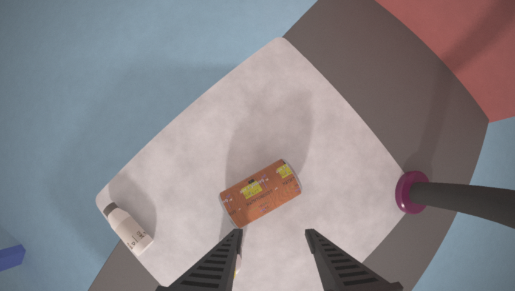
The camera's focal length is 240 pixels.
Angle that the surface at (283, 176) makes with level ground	14 degrees
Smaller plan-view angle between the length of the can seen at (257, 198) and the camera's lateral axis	29 degrees
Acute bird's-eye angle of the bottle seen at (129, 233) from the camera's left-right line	43 degrees
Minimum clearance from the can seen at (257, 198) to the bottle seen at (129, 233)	14.8 centimeters
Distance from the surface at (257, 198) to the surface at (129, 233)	23.0 centimeters
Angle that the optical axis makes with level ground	83 degrees
